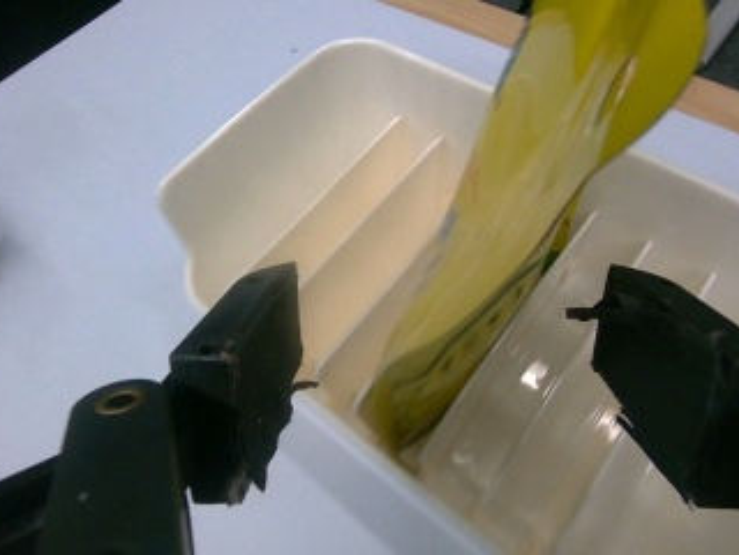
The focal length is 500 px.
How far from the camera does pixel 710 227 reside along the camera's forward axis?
181mm

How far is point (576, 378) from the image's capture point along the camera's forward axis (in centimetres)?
23.9

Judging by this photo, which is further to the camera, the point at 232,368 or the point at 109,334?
the point at 109,334

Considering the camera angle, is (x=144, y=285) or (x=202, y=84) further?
(x=202, y=84)

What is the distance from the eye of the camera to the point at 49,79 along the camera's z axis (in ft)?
1.33

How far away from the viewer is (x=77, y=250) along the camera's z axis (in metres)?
0.32

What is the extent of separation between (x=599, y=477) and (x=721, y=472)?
161 mm

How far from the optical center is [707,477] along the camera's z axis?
0.07m

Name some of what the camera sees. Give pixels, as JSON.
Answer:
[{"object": "bottle", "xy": [534, 209]}]

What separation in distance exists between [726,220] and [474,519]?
15.6cm

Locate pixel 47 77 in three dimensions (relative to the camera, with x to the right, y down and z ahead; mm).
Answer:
(-253, -157, 407)

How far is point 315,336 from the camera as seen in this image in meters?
0.25

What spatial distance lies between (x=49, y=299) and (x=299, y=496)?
0.623ft

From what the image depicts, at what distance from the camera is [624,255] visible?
0.21m

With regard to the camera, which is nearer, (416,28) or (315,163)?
(315,163)

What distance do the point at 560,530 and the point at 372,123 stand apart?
0.690 feet

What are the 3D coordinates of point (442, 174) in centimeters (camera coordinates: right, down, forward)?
(3.8, -5.3, 25.9)

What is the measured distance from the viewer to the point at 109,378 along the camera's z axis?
27.1cm
